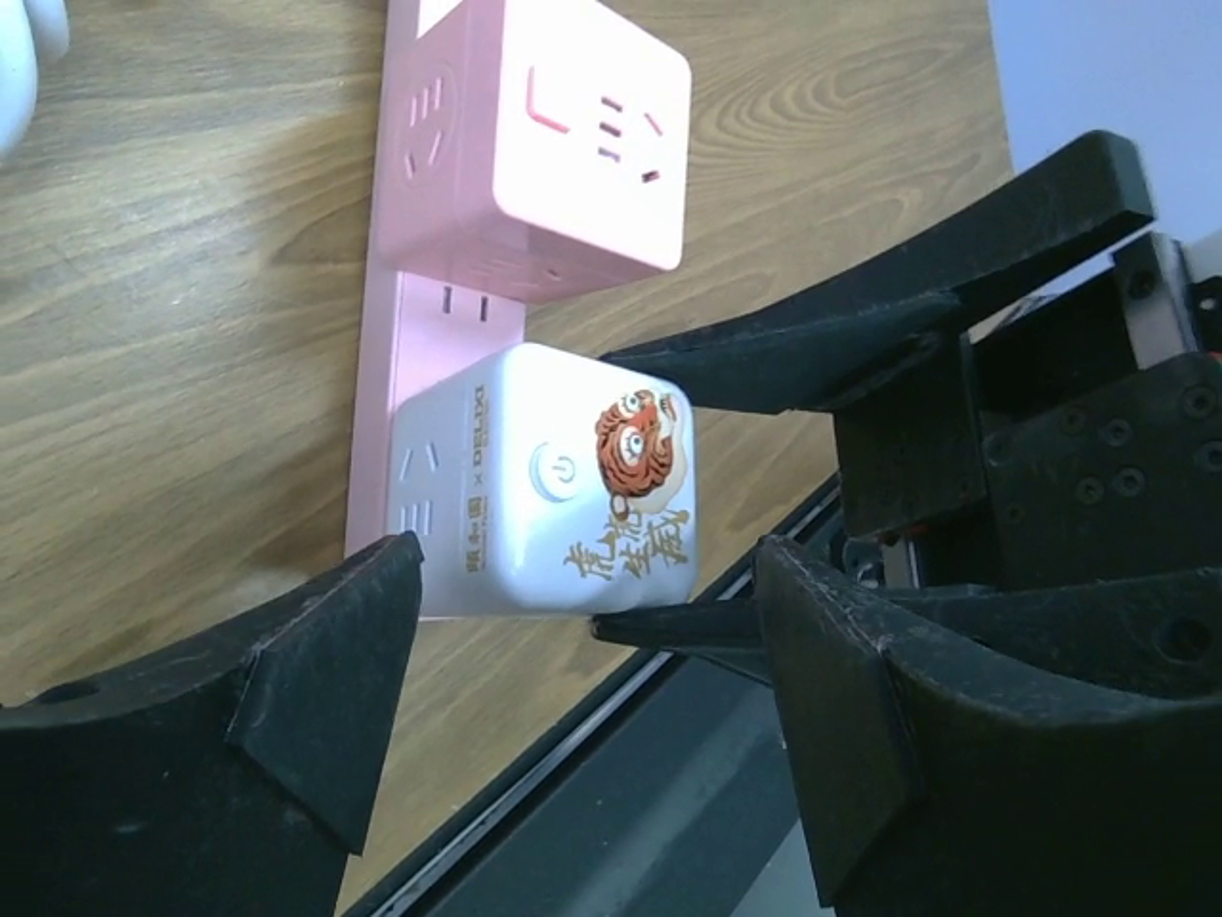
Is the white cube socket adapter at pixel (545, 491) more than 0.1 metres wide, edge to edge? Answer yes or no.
No.
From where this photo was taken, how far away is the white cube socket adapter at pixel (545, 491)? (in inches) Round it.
6 inches.
